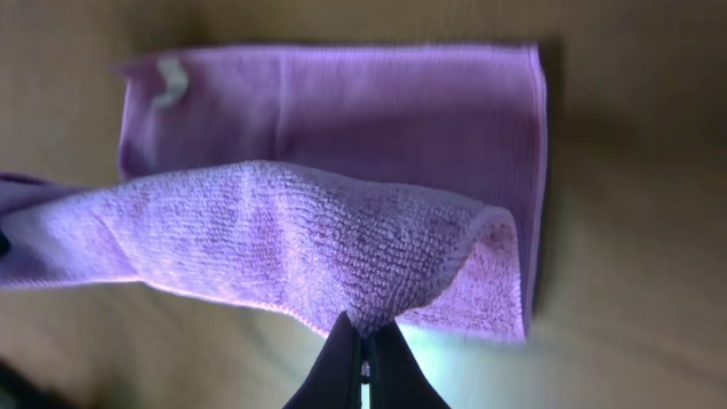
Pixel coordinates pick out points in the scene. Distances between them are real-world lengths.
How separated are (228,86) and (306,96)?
0.06m

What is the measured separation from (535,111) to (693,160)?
6.0cm

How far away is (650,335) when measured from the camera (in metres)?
0.15

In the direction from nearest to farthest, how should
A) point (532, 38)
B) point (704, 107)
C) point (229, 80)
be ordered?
point (704, 107), point (532, 38), point (229, 80)

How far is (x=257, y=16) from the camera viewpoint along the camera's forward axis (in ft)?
0.75

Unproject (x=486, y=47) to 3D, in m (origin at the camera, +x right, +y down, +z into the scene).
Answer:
(0.057, -0.073, 0.172)

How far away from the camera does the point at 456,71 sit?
17.8cm

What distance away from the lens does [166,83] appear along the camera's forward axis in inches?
10.44

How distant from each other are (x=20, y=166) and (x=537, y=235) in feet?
1.55

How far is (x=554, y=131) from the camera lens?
6.38 inches

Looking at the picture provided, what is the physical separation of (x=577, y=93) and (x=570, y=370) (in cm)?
12.1

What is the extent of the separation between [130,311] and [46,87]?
0.747ft

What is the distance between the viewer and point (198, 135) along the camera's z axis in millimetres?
253

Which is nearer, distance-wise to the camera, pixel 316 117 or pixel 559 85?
pixel 559 85

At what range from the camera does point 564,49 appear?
0.521 ft

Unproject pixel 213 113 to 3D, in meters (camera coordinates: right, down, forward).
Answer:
(-0.101, -0.061, 0.247)

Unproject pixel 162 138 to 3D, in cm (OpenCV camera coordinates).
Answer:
(-14.8, -4.8, 27.0)

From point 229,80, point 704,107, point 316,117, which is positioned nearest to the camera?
point 704,107

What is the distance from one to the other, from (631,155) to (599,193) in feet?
0.06

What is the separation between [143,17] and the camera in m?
0.28

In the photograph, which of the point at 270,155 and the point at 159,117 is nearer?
the point at 270,155

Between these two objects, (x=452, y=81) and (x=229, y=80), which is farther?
(x=229, y=80)

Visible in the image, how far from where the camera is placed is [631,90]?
15.0cm
